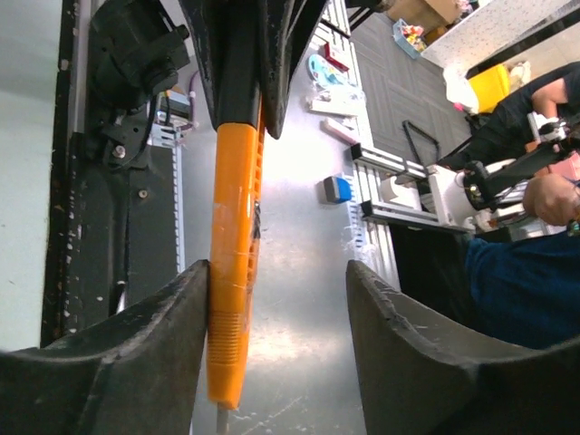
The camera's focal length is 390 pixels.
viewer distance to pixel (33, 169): 39.2 centimeters
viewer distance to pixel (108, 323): 8.5 centimeters
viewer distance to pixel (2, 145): 38.0 centimeters
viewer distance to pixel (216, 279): 13.7 centimeters
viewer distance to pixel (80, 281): 38.9 centimeters
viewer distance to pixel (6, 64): 40.4 centimeters
